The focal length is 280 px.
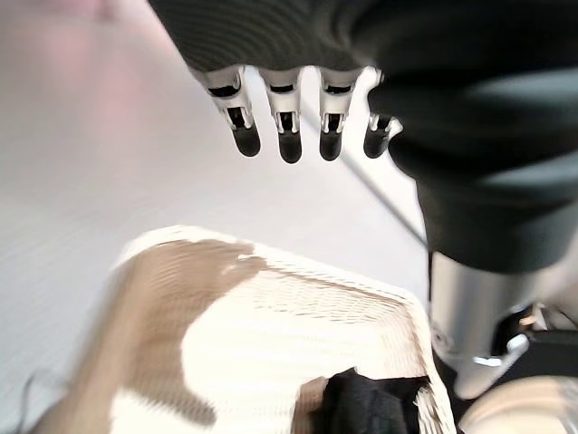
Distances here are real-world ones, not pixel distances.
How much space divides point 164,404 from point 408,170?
27.8 cm

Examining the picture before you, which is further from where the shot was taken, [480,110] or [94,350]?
[94,350]

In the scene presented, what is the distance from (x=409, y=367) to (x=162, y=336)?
30.0 cm

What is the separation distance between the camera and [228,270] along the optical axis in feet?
0.98

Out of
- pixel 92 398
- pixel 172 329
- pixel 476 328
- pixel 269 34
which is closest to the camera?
pixel 269 34

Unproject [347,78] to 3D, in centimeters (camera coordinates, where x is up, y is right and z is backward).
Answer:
(6.0, 2.5, -12.7)

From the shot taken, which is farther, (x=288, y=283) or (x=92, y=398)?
(x=288, y=283)

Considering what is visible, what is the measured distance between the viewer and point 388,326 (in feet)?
1.30

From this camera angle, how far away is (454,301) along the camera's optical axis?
0.10 m

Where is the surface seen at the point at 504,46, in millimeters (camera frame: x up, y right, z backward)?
(26, 33, -44)

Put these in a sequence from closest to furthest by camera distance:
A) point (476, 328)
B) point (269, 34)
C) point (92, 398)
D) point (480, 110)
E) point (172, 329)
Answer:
point (480, 110), point (269, 34), point (476, 328), point (92, 398), point (172, 329)

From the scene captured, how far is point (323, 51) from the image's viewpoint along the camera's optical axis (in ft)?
0.23

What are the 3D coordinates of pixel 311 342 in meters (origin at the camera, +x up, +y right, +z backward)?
(-0.156, 0.028, -0.342)

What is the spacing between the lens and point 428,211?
7.3 centimetres

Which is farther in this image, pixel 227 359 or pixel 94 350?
pixel 227 359

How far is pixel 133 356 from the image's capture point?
0.25m

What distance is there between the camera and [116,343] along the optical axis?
21.3 cm

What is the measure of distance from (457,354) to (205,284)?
244mm

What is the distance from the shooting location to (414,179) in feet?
0.23

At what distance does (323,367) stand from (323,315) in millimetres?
63

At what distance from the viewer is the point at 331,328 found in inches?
14.50

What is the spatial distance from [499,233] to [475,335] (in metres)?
0.06
